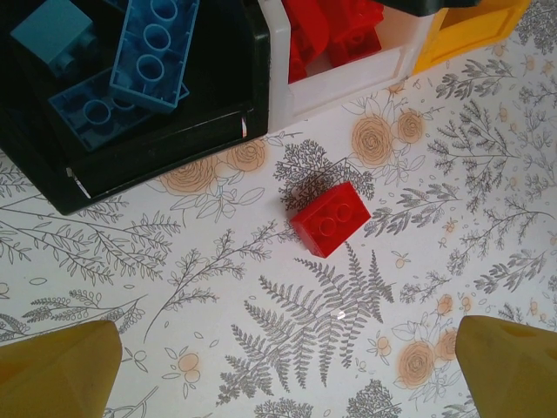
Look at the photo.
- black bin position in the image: x=165, y=148
